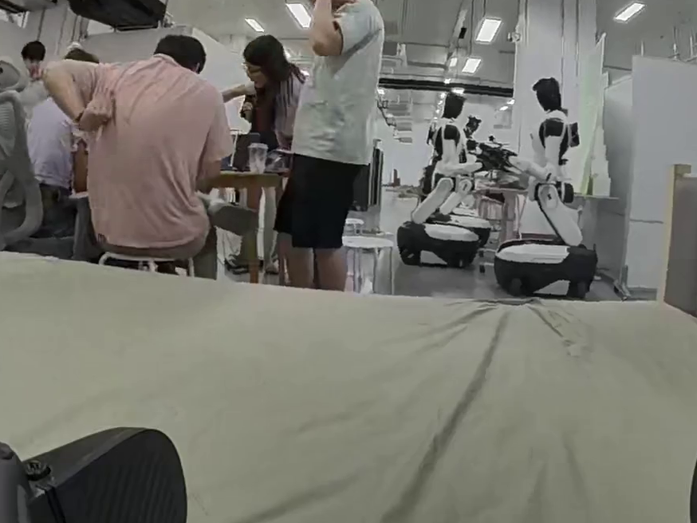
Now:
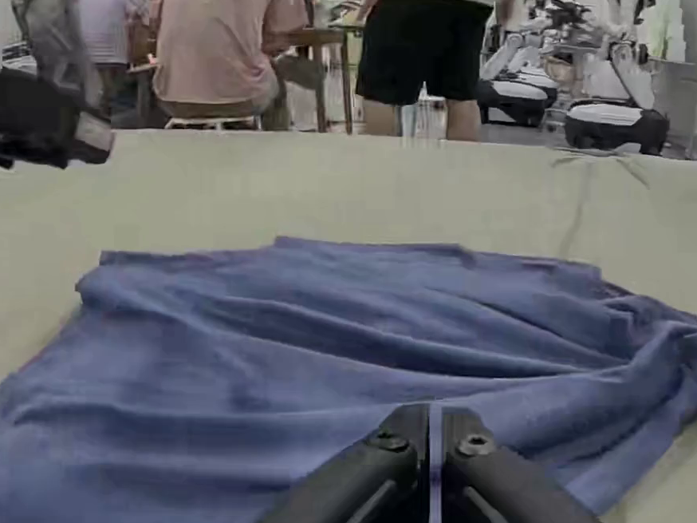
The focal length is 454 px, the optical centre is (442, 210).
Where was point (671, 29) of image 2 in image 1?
[596, 166]
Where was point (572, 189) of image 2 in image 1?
[481, 345]
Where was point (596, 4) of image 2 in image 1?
[522, 147]
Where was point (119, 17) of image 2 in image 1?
[65, 142]
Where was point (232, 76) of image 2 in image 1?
[166, 218]
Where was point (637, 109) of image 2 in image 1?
[564, 247]
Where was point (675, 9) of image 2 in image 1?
[599, 145]
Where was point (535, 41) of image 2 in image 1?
[466, 184]
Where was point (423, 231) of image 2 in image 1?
[331, 394]
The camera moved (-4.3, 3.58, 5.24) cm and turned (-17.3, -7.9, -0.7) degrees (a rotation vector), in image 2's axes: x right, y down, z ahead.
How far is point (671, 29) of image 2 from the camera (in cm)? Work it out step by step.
In image 1: (596, 166)
Lens distortion: too large to triangulate
Depth by eye: about 308.8 cm
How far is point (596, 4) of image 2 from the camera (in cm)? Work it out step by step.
In image 1: (522, 147)
Lens distortion: too large to triangulate
Depth by eye: about 267.1 cm
